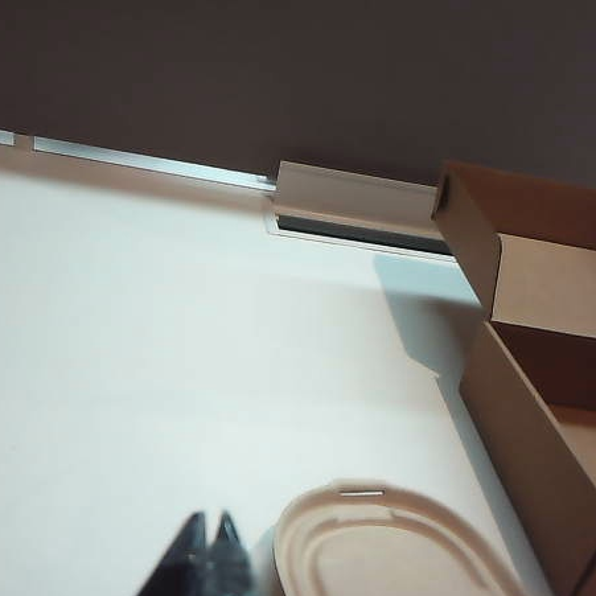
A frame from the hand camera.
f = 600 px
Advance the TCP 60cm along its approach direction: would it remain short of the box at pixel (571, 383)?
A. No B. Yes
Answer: A
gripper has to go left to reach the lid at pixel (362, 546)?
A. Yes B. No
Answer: B
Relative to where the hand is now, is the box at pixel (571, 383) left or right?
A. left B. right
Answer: B
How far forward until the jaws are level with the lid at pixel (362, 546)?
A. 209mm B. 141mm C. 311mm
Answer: B
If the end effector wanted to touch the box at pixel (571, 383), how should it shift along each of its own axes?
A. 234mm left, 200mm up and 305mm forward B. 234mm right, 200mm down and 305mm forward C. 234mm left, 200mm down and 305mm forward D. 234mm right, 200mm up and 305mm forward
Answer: B
